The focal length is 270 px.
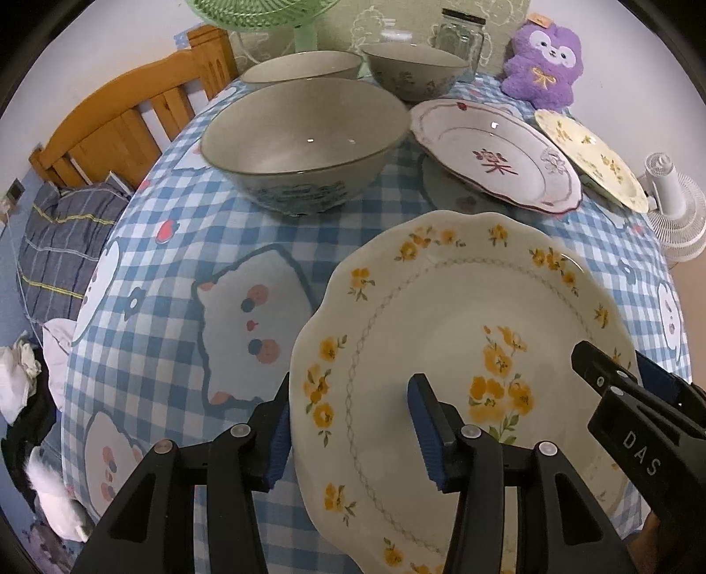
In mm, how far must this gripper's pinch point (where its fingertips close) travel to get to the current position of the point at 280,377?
44

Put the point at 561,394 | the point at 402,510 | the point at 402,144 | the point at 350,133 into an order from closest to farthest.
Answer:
the point at 402,510
the point at 561,394
the point at 350,133
the point at 402,144

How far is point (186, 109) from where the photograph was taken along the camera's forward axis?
403mm

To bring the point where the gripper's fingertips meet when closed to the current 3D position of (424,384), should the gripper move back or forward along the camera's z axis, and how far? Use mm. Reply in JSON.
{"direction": "back", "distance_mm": 26}

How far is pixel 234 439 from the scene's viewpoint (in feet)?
0.225

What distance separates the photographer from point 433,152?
0.170 m

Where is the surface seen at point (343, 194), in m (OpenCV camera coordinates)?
(-0.007, -0.063, 0.139)

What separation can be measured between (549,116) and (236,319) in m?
0.450

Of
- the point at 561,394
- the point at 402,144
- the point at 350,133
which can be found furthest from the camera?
the point at 402,144

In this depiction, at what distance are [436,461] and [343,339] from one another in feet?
0.213

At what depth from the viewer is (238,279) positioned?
0.166 meters

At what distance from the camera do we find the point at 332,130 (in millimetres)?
170

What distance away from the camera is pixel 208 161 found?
4.33 inches

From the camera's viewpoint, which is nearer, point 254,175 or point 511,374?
point 254,175

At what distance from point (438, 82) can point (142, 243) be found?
1.114 feet

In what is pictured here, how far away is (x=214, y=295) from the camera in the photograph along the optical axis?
162 mm

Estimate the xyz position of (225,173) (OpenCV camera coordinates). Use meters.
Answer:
(-0.063, -0.065, 0.108)

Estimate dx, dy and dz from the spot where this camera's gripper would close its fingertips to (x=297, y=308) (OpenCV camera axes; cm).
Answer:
(-3.5, -3.5, 2.8)

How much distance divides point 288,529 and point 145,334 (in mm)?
159

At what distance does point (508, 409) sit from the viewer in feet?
0.405

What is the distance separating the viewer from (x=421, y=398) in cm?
9.6

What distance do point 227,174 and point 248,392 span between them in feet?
0.381

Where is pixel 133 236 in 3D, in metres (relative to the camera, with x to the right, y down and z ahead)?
(-0.209, -0.068, 0.184)

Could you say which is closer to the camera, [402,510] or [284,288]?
[402,510]

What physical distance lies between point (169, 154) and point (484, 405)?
1.301 feet

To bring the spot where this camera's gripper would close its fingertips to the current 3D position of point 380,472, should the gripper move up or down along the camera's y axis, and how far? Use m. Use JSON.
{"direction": "down", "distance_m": 0.037}

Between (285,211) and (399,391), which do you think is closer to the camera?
(399,391)
